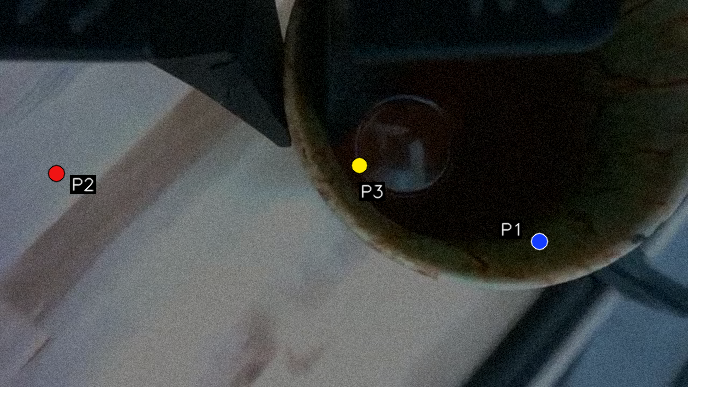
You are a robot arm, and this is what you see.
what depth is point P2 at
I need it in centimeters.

17.5

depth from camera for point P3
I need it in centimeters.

15.0

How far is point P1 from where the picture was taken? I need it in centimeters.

9.4

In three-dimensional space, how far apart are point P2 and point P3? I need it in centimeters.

15.5

